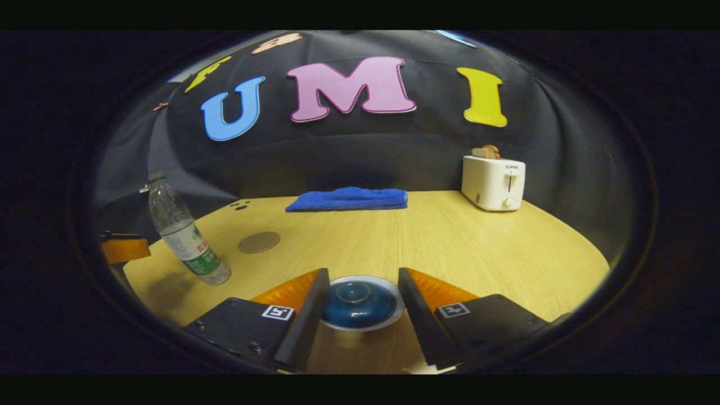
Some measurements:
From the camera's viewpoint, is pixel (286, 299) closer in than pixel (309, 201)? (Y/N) Y
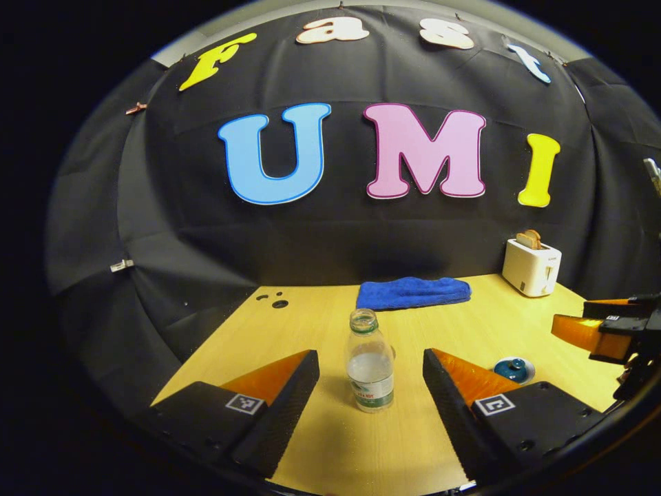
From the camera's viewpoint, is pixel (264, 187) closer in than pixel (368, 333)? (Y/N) N
